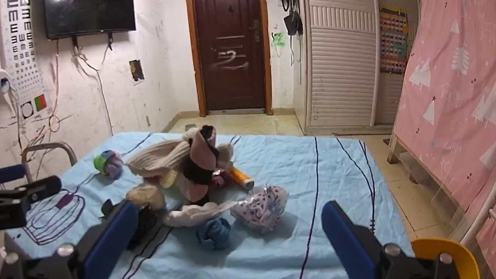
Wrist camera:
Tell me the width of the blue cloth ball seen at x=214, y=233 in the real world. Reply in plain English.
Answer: Somewhere near 0.035 meters.
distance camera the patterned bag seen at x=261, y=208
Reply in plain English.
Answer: 0.240 meters from the camera.
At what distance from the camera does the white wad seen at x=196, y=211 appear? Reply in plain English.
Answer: It's roughly 0.218 meters from the lens.
